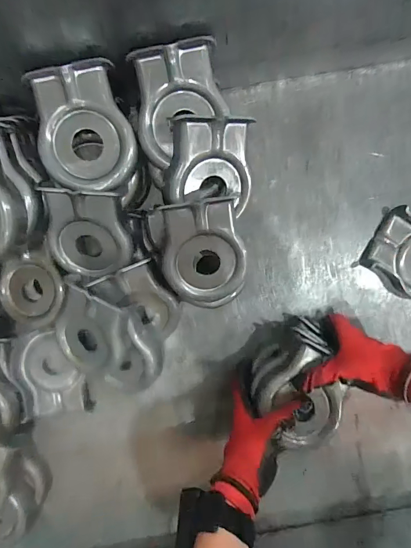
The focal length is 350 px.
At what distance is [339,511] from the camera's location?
494 mm

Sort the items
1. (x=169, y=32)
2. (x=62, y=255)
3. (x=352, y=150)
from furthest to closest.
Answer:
(x=352, y=150)
(x=62, y=255)
(x=169, y=32)

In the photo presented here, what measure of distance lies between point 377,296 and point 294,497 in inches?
12.50

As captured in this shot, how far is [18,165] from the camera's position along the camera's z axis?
0.372 m

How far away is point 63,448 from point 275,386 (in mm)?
318

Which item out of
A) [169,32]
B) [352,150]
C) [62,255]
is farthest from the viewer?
[352,150]

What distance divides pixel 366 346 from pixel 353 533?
0.309m

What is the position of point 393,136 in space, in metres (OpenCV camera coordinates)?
(0.254, -0.186, 0.473)

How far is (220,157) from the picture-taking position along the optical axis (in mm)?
365

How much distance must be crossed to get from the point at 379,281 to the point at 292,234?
0.137m

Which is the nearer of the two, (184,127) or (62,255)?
(184,127)

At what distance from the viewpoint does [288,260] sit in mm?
482

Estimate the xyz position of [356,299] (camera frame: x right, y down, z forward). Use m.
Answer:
(0.211, 0.035, 0.482)

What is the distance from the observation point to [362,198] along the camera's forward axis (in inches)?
18.90

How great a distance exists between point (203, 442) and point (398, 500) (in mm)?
295

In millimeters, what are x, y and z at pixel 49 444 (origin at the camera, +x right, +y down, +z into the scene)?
(-219, 239, 483)

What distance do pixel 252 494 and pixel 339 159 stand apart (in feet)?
1.380

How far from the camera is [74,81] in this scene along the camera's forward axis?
34.9 cm

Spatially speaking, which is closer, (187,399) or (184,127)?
(184,127)

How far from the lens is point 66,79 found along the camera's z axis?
0.347 m

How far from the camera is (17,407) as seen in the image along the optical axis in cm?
45.9

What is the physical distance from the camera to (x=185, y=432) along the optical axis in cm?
48.7

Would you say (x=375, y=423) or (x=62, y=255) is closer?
(x=62, y=255)
